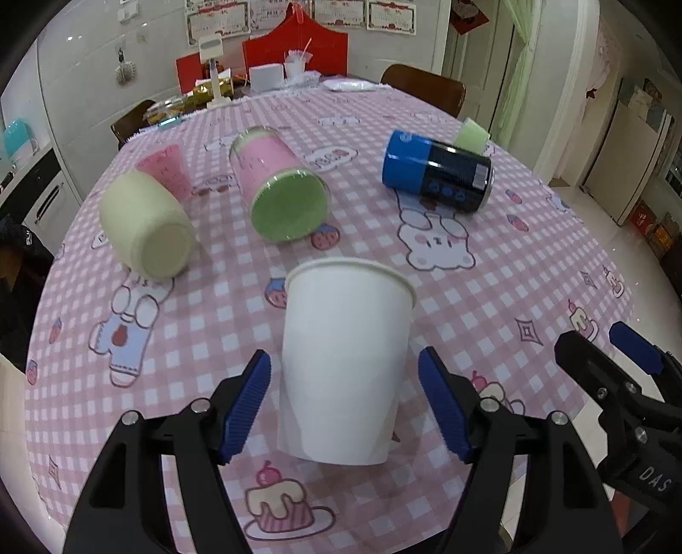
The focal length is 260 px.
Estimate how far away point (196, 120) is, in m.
0.478
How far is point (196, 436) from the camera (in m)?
0.058
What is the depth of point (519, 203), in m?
0.286
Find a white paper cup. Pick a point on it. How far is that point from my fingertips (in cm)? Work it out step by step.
Where the fingertips would meet: pixel (342, 353), depth ≈ 13.1 cm
White paper cup: pixel (345, 362), depth ≈ 10.3 cm
Ahead = object depth - fingertip depth = 10.3 - 13.1 = -2.8 cm
Right of the fingertips ≈ 0.1 cm
Down from the fingertips ≈ -0.4 cm
Straight-line distance = √(ahead² + right² + down²) = √((-2.8)² + 0.1² + (-0.4)²) = 2.8 cm
